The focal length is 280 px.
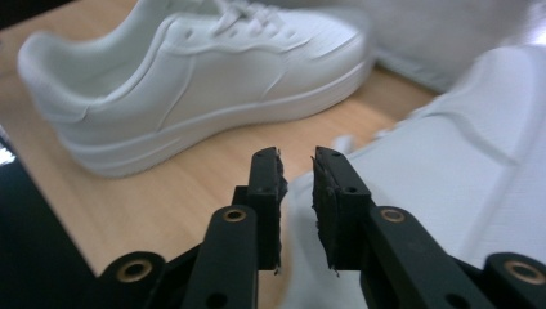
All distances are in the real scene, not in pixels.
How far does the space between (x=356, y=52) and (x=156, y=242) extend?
8.67 inches

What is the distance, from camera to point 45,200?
0.746 feet

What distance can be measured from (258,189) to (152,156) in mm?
181

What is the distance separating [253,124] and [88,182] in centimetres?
14.9

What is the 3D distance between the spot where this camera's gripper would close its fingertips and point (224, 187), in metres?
0.123

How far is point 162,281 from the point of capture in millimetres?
54

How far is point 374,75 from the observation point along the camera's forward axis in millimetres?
291

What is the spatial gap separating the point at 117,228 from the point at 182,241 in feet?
0.172

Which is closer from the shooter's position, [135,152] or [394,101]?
[135,152]

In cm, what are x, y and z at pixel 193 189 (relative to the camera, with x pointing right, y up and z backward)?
(-6.3, -2.8, -22.5)

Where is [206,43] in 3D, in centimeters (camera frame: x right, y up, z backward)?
(-4.5, 7.7, -19.1)

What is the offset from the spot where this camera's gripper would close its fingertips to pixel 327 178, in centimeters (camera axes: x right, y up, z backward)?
(0.8, 0.1, 2.7)

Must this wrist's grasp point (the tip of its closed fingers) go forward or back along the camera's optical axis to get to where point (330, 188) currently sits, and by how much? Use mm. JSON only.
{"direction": "back", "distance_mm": 31}

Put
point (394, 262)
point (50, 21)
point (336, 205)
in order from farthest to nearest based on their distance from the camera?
point (50, 21) → point (336, 205) → point (394, 262)

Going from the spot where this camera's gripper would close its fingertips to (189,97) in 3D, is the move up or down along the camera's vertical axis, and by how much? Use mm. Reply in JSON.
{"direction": "up", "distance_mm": 51}

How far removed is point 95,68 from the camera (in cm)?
22.3

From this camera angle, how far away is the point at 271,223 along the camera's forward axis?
0.254ft

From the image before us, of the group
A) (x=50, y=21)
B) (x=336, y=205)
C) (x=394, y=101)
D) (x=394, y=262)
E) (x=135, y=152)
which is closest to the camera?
(x=394, y=262)

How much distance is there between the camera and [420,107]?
262 mm

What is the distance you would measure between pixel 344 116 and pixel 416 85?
8.6 centimetres

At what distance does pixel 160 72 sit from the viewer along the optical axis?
0.623 feet

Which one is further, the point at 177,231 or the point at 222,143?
the point at 222,143

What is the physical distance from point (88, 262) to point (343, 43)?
257 mm

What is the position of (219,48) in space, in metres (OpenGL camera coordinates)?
(-0.036, 0.075, -0.194)

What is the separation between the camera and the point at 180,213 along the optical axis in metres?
0.214

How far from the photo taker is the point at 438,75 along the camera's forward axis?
282 millimetres

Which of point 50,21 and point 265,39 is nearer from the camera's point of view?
point 265,39
